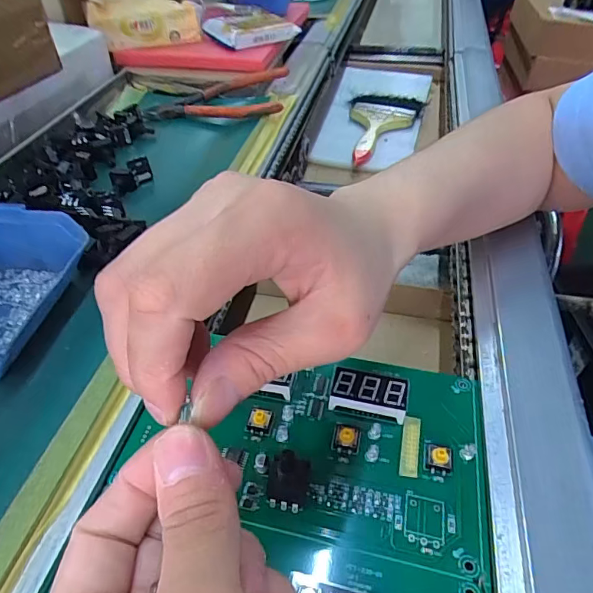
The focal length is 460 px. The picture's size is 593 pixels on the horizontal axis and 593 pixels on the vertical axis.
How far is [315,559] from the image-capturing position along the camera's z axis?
0.187m

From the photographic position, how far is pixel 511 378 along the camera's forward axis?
0.245 m

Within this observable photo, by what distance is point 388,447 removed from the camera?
224 mm

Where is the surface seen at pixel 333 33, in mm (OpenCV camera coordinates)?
(61, -428, 765)

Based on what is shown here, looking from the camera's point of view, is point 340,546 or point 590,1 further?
point 590,1

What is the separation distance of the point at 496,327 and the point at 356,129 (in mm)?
519

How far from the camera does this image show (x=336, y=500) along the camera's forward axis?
204 millimetres

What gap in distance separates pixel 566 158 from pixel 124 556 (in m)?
0.299

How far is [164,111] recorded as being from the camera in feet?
1.647

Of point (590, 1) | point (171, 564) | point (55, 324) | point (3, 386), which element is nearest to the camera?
point (171, 564)

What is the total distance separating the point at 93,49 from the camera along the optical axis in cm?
55.8

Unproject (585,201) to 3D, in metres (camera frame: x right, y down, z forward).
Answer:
(0.189, -0.062, 0.310)

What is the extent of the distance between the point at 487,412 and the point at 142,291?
18.6cm

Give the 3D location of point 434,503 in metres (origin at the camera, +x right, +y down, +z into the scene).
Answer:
(0.061, 0.092, 0.204)

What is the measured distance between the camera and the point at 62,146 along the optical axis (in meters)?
0.415

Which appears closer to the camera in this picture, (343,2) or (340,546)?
(340,546)

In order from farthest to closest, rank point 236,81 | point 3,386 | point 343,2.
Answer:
point 343,2 > point 236,81 > point 3,386

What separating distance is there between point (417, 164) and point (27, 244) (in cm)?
24.4

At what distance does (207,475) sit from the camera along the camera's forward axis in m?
0.122

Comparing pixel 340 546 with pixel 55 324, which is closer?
pixel 340 546

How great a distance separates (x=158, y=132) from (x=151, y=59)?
0.183 meters

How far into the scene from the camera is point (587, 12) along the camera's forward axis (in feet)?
3.499

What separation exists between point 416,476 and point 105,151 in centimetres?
38.5
